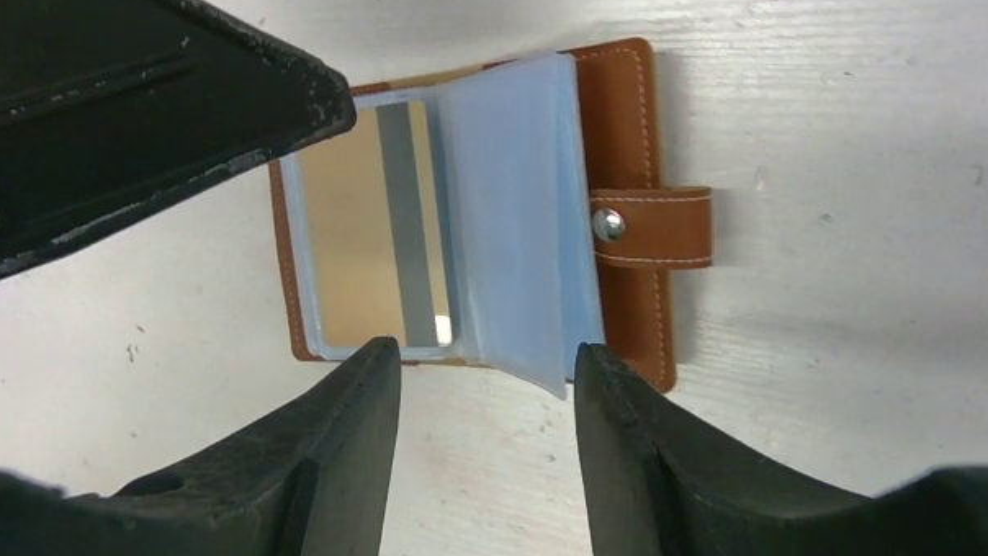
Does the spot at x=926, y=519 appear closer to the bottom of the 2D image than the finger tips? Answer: Yes.
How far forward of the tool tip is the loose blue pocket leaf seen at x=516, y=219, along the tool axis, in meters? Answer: It's 0.070 meters.
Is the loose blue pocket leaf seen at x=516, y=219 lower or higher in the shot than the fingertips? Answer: In the shot, the loose blue pocket leaf seen at x=516, y=219 appears higher than the fingertips.
